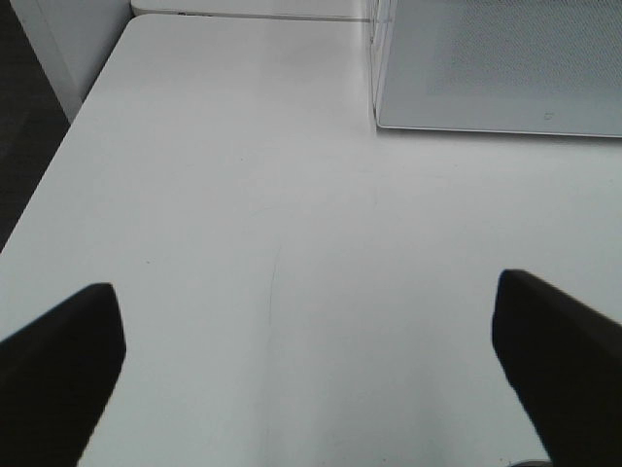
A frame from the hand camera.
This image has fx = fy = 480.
1. What's the camera's distance to the table near <243, 194>? Round it.
Roughly 19 inches
2. Of the surface at <21, 133> and the surface at <164, 112>, which has the smaller depth?
The surface at <164, 112>
3. From the camera's point of view, which is nearer: the surface at <269, 163> or the surface at <241, 341>?
The surface at <241, 341>
4. Please tell me whether the surface at <333, 108> or the surface at <339, 313> is farther from the camera.
The surface at <333, 108>
5. Depth to the surface at <269, 118>, please. Round it.
Roughly 22 inches
